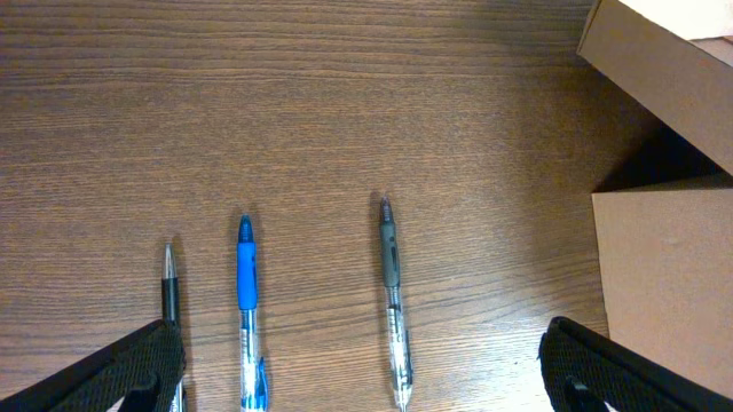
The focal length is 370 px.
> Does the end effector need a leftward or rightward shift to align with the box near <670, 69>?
right
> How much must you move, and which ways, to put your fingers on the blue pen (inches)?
3 to the left, 5 down, 3 forward
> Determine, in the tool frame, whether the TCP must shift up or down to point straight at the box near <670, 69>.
up
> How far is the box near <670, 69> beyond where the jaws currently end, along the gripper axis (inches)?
5
